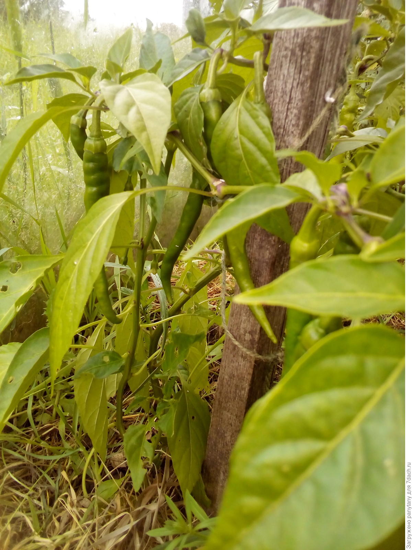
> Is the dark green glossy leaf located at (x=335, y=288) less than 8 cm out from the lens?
No.
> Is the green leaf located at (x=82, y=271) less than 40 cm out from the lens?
Yes.
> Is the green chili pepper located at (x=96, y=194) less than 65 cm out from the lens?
Yes.
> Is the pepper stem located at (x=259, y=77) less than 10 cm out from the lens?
No.
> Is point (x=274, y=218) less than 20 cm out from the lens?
No.
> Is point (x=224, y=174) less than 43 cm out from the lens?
Yes.
